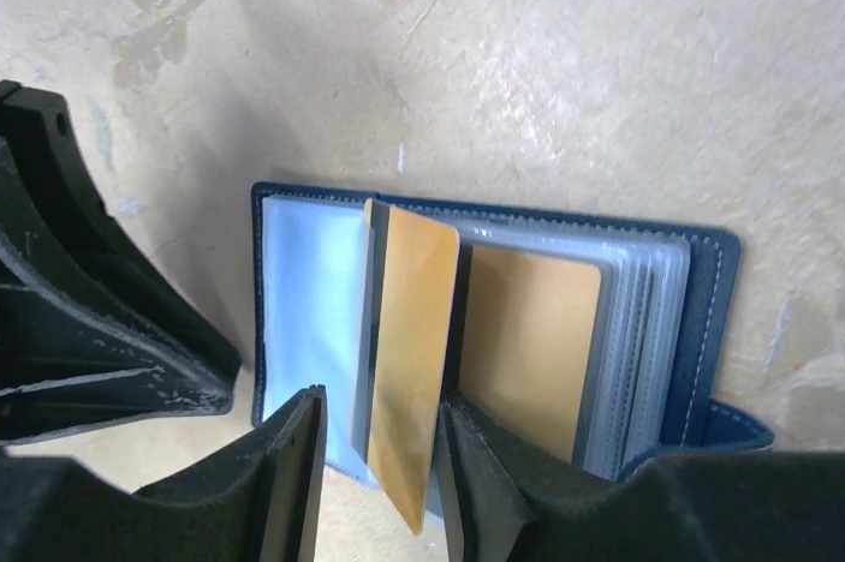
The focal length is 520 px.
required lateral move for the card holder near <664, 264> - Right.
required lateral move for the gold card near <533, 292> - Right.
